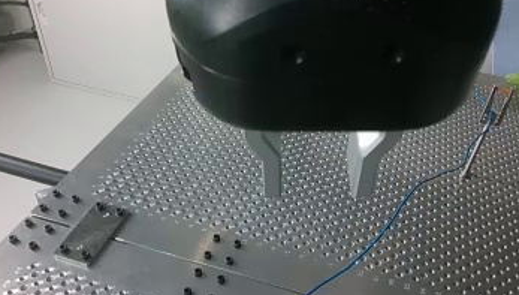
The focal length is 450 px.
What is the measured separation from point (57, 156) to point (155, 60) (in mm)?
537

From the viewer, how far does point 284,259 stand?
0.589 meters

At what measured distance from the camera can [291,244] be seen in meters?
0.610

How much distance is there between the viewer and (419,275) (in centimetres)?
58.2

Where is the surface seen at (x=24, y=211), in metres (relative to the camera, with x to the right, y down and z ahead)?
(-0.814, 0.225, 1.618)

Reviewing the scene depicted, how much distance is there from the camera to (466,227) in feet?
2.142

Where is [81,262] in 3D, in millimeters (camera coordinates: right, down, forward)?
(-219, 143, 568)

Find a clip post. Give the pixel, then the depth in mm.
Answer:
(488, 123), 684 mm

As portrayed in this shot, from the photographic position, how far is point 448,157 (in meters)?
0.782

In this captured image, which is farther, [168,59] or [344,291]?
[168,59]

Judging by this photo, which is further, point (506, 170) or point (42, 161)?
point (42, 161)

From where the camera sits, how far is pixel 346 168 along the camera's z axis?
74.5 centimetres

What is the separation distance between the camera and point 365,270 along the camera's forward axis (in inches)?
22.93

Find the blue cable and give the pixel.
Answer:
[379, 237]

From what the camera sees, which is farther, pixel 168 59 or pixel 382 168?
pixel 168 59

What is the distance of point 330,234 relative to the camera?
0.630m

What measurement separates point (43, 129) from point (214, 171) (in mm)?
1439

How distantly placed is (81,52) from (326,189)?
5.370 ft

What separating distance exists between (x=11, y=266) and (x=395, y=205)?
0.527 metres
